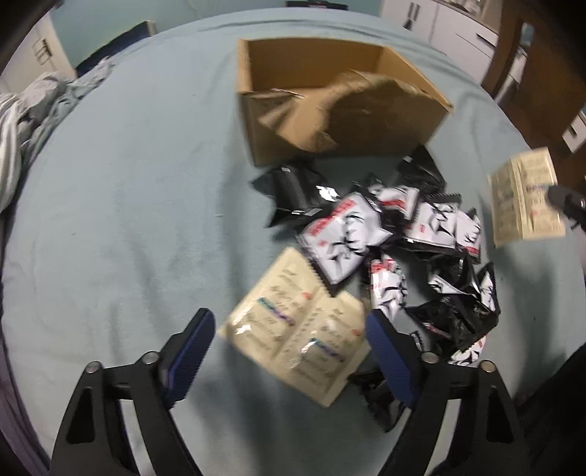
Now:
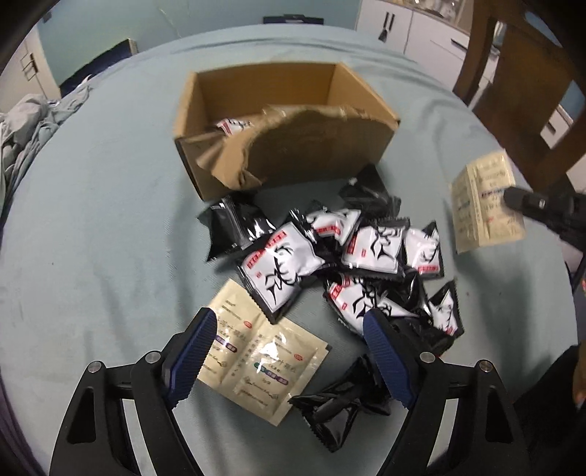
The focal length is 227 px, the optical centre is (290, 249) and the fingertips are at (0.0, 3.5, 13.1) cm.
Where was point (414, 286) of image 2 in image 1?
[463, 265]
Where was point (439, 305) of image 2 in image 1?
[480, 287]
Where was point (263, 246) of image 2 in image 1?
[330, 213]
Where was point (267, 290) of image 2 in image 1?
[331, 260]
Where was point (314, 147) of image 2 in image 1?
[378, 120]
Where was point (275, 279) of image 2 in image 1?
[343, 248]
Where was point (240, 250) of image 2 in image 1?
[303, 216]
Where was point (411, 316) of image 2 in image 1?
[460, 294]
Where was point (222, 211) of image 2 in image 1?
[284, 176]
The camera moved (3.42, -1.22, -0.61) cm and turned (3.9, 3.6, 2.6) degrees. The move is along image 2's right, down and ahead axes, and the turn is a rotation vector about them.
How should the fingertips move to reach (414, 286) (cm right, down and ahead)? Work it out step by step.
Same point in image 1: (463, 265)
Lens distortion: too large to triangulate
Depth ~ 14.1 cm
Right of the camera ~ 8.7 cm
Down from the camera ~ 2.6 cm
Offset = (right, down, depth) - fingertips = (8.7, 2.6, 14.1) - (0.0, 3.5, 13.1) = (8.7, -0.9, 1.0) cm
Between the fingers? no
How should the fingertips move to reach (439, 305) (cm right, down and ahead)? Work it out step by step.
Same point in image 1: (480, 287)
Lens distortion: too large to triangulate
Depth ~ 15.9 cm
Right of the camera ~ 12.8 cm
Down from the camera ~ 4.8 cm
Offset = (right, down, depth) - fingertips = (12.8, 4.8, 15.9) - (0.0, 3.5, 13.1) = (12.8, 1.3, 2.8) cm
Between the fingers? no
